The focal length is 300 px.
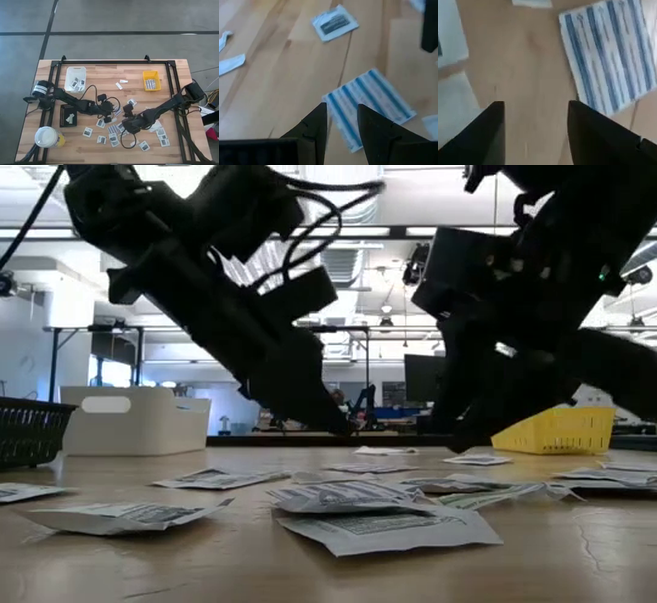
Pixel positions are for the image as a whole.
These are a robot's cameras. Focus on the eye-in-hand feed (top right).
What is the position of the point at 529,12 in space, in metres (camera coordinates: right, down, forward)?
(-0.009, -0.032, 0.135)

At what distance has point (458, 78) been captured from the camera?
0.381ft

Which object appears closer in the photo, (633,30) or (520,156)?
(520,156)

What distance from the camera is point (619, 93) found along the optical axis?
0.563 feet

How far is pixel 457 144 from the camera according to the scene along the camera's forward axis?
71 mm

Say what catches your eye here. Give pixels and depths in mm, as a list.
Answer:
- blue-striped pack (609, 48): 166 mm

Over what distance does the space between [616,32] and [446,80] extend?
0.325ft

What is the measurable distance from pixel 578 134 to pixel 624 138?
0.02m

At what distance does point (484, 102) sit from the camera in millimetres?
123

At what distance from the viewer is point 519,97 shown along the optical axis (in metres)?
0.13

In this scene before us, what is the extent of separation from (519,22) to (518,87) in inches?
1.13

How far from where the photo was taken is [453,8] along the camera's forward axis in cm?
11.4

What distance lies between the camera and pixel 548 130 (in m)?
0.14

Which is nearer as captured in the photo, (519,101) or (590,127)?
(590,127)

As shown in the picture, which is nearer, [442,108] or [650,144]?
[650,144]

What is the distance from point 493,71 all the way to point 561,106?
0.04 m

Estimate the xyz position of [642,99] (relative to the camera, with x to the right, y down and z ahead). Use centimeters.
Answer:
(5.5, 1.0, 18.3)

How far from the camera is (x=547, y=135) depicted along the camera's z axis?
14.2 cm
